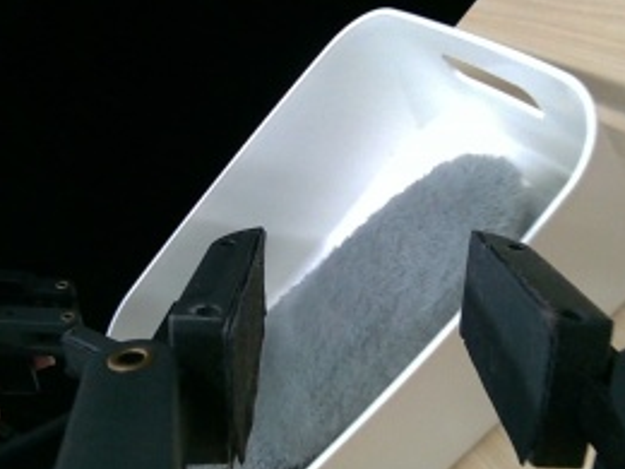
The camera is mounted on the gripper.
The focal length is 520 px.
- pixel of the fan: no fan in view
- pixel of the cloth: 407,268
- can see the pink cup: no
- camera range to the spot at 510,68: 21 centimeters
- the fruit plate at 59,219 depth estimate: no fruit plate visible
- closer to viewer the spot at 58,323 vs the spot at 203,352: the spot at 203,352
